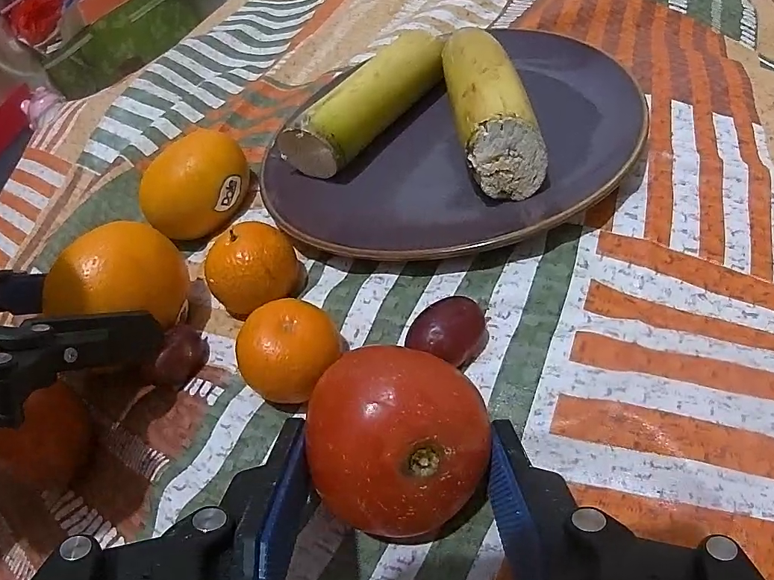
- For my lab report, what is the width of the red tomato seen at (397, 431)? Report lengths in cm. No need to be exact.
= 4
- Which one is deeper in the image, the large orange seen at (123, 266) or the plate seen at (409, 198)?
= plate
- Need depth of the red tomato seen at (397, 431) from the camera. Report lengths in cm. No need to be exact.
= 9
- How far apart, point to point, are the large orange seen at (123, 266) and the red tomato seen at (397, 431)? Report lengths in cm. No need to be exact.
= 12
